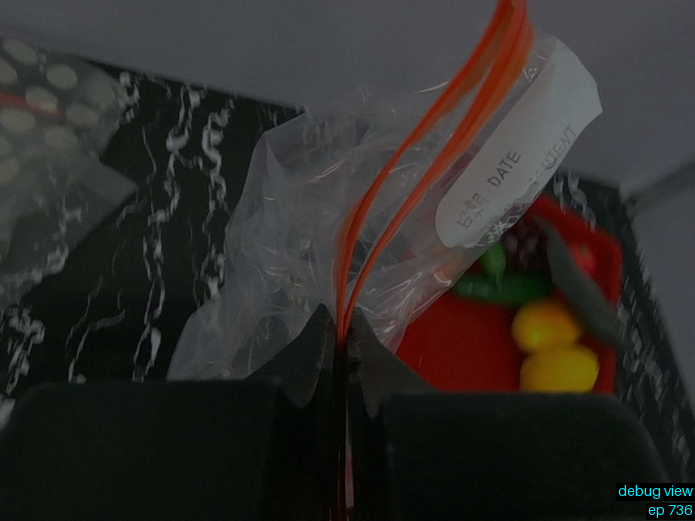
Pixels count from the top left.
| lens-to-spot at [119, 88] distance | 504mm |
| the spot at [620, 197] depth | 773mm |
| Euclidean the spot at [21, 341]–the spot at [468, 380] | 425mm |
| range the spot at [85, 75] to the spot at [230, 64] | 167mm |
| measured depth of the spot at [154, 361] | 404mm |
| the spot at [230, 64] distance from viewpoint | 524mm |
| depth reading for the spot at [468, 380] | 96mm |
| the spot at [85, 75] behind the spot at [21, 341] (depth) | 116mm |
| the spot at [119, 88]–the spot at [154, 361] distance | 334mm |
